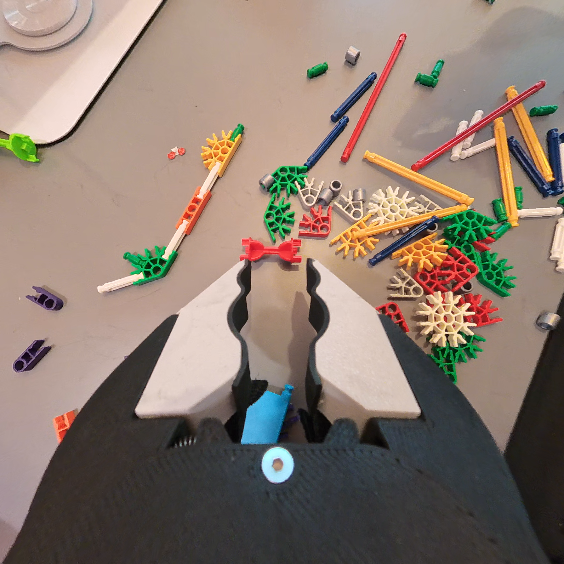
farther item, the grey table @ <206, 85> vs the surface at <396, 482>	The grey table @ <206, 85>
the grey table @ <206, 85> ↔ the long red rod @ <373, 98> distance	141 mm
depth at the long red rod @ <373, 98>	213 mm
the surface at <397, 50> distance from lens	222 mm
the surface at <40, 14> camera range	222 mm
